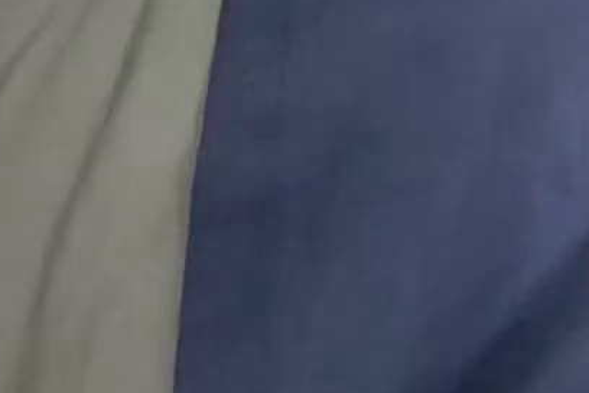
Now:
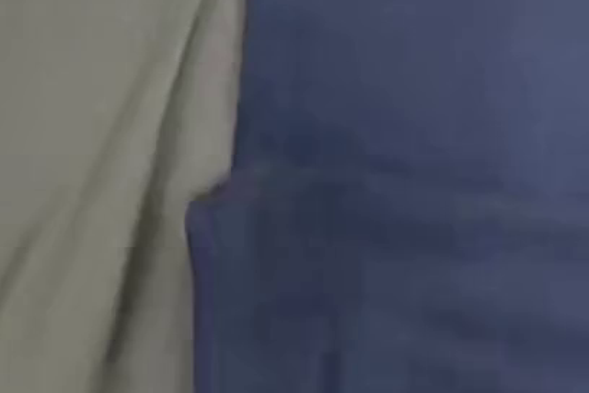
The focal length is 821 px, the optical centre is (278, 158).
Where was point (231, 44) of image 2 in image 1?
out of view
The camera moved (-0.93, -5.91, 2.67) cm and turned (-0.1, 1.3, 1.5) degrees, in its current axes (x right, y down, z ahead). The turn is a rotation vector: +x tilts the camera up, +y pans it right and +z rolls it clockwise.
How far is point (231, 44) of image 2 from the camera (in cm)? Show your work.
Match in image 1: out of view, so can't triangulate
Estimated depth: about 23.8 cm
